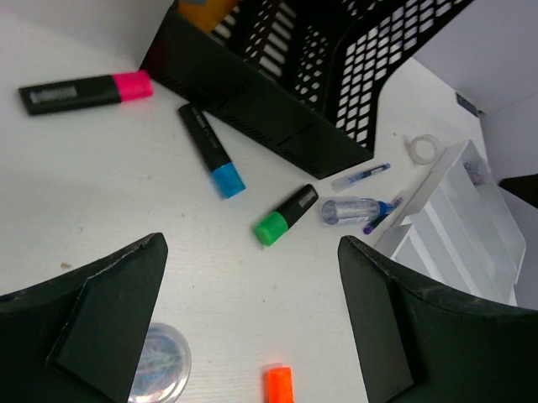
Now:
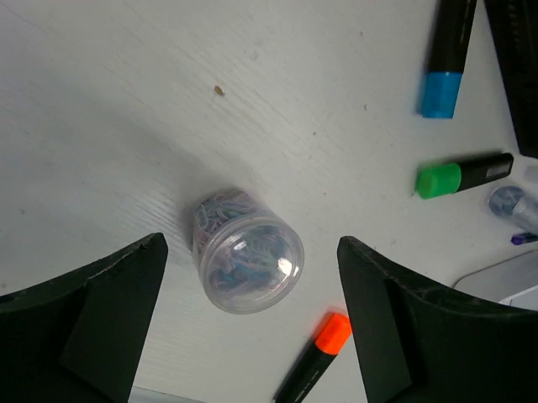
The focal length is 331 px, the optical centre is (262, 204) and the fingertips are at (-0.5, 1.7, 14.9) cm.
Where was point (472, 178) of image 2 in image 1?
[292, 214]
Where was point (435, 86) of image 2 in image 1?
[221, 176]
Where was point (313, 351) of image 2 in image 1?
out of view
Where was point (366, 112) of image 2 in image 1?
[186, 217]
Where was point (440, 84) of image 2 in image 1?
[223, 174]
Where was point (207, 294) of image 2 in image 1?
out of view
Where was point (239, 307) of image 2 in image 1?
out of view
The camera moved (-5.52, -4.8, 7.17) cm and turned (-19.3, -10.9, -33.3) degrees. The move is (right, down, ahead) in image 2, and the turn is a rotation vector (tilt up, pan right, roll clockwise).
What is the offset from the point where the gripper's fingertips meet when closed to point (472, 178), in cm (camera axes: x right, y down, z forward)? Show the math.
Match in image 1: (292, 214)
Lens distortion: small
Corrected for the turn = (292, 214) rotated by (19.3, 10.9, 33.3) degrees = (379, 139)
Disparity in x = 379 - 472 = -93 px
Pixels from centre = 379 - 262 = 117 px
Depth = (focal length * move right - pixels from centre * move ahead) / disparity = (331 * (-5.52) - 117 * 7.17) / (-93) = (-1827.12 - 838.89) / (-93) = -2666.01 / (-93) = 28.7 cm
Right of the camera ~ 18.4 cm
Down from the camera ~ -2.3 cm
From the fingertips = (right, down, depth) - fingertips = (18.4, -2.3, 28.7) - (-0.5, 1.7, 14.9) = (18.9, -4.0, 13.8) cm
Is that point where the fingertips would close? no
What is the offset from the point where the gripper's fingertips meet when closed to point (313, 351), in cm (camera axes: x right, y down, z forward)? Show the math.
Match in image 1: out of view, so can't triangulate
Depth ~ 29.1 cm
Right of the camera = (x - centre x) * depth / focal length = (313 - 262) * 29.1 / 331 = 4.5 cm
Down from the camera = (y - centre y) * depth / focal length = (351 - 204) * 29.1 / 331 = 12.9 cm
From the fingertips = (right, down, depth) - fingertips = (4.5, 12.9, 29.1) - (-0.5, 1.7, 14.9) = (5.0, 11.2, 14.2) cm
Is that point where the fingertips would close? no
